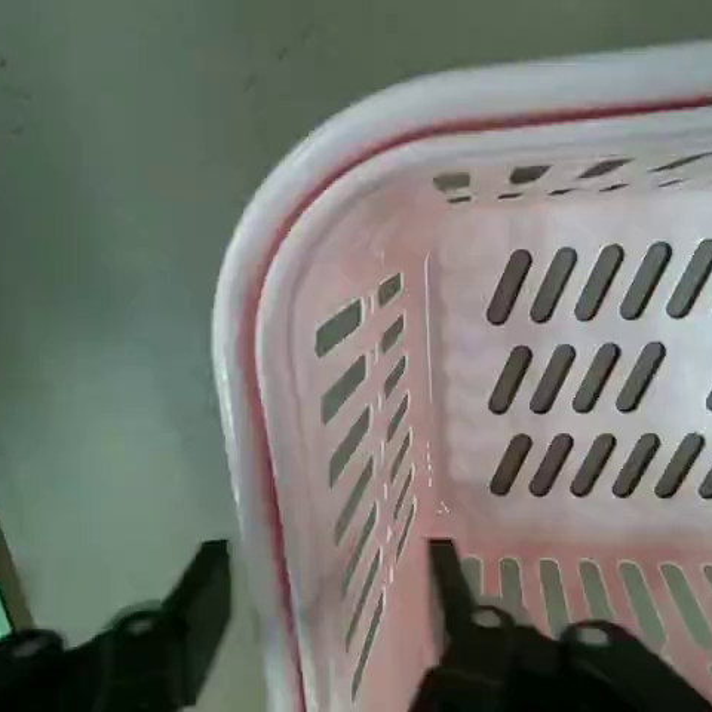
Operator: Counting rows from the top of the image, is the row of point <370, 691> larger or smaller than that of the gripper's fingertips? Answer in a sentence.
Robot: The row number is larger for point <370, 691>.
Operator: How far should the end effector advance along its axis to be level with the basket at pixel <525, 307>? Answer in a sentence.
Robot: The forward offset of the basket at pixel <525, 307> from the gripper's fingertips along the tool axis is 10.0 cm.
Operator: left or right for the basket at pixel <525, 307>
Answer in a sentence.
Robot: To grasp the basket at pixel <525, 307>, the jaws have to slide right.
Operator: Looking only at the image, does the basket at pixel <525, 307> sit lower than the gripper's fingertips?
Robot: No.
